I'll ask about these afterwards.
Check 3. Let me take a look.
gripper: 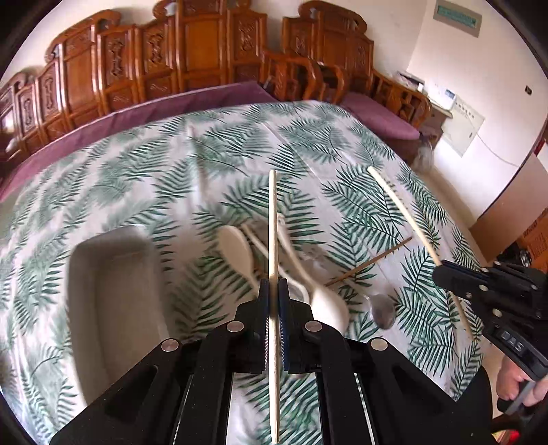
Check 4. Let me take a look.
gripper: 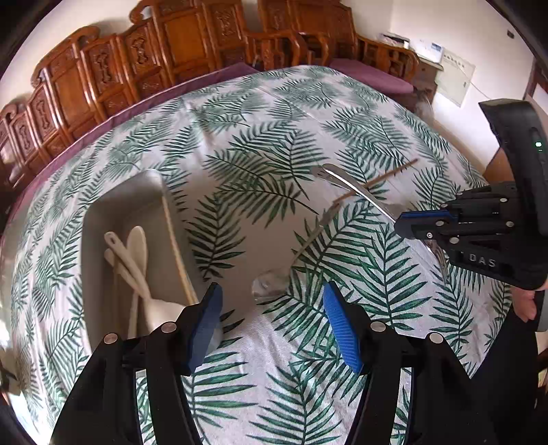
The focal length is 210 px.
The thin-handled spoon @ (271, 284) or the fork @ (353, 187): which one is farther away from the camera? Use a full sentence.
Of the pair the thin-handled spoon @ (271, 284) and the fork @ (353, 187), the one farther out is the fork.
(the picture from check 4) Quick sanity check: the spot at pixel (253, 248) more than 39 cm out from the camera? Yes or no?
No.
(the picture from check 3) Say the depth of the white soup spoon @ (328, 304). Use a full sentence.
Seen from the camera, the white soup spoon @ (328, 304) lies at a depth of 20.6 cm.
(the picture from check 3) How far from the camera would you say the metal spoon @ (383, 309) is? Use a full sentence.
The metal spoon @ (383, 309) appears at a camera distance of 22.6 cm.
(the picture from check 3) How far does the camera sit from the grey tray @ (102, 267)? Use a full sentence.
Relative to the camera, the grey tray @ (102, 267) sits at a depth of 20.8 cm.
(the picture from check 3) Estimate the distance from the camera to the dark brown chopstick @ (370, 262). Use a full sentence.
The scene depth at the dark brown chopstick @ (370, 262) is 26.4 cm.
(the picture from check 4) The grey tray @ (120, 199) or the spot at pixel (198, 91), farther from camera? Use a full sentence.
Between the spot at pixel (198, 91) and the grey tray @ (120, 199), the one that lies farther from the camera is the spot at pixel (198, 91).
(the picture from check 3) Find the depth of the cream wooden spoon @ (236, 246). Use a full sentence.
The camera sees the cream wooden spoon @ (236, 246) at a depth of 24.4 cm.
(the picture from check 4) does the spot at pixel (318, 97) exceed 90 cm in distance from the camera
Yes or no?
No.
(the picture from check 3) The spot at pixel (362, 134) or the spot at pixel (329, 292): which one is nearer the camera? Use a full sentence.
Between the spot at pixel (362, 134) and the spot at pixel (329, 292), the one closer to the camera is the spot at pixel (329, 292).
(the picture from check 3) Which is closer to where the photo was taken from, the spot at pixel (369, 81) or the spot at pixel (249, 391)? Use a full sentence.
Checking the spot at pixel (369, 81) against the spot at pixel (249, 391), the one with less depth is the spot at pixel (249, 391).
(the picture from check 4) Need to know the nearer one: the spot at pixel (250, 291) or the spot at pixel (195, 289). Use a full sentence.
Measured from the camera, the closer of the spot at pixel (250, 291) and the spot at pixel (195, 289) is the spot at pixel (195, 289).
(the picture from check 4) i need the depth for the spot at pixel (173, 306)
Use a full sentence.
The spot at pixel (173, 306) is at a depth of 15.3 cm.
